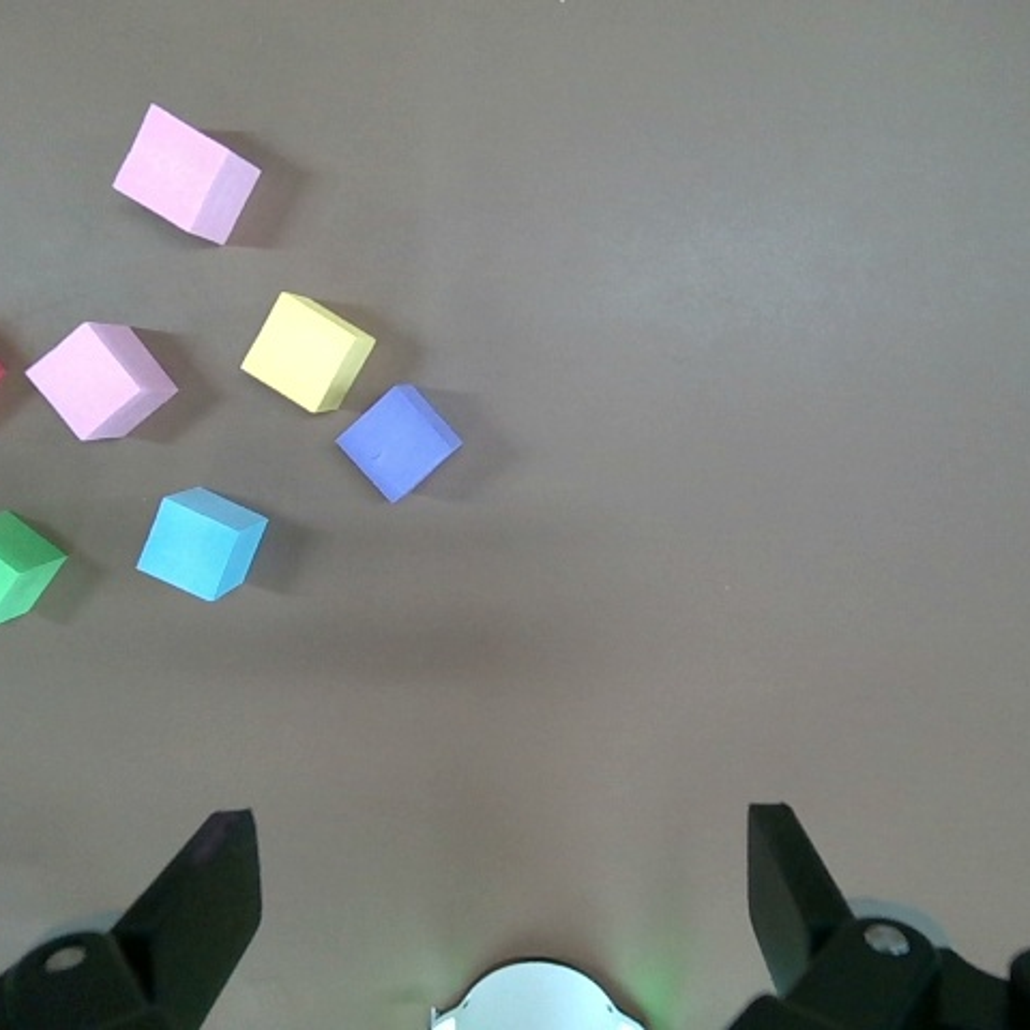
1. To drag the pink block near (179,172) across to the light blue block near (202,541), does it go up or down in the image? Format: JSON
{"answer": "down"}
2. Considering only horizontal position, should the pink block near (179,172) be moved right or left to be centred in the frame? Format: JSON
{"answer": "right"}
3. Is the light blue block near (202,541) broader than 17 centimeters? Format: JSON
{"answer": false}
